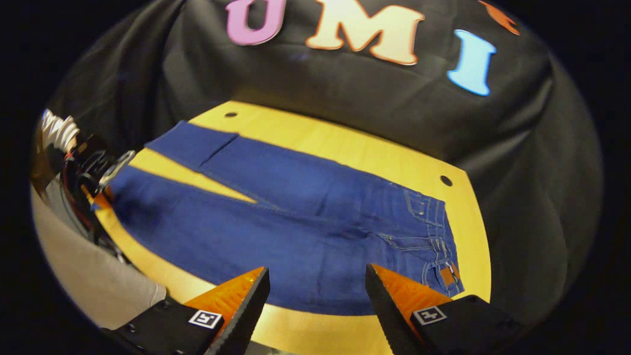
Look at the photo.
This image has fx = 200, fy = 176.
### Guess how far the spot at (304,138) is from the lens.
0.542 m

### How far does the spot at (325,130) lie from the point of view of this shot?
0.602 m

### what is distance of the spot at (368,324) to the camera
0.201 m

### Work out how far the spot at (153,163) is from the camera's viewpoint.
0.385 m

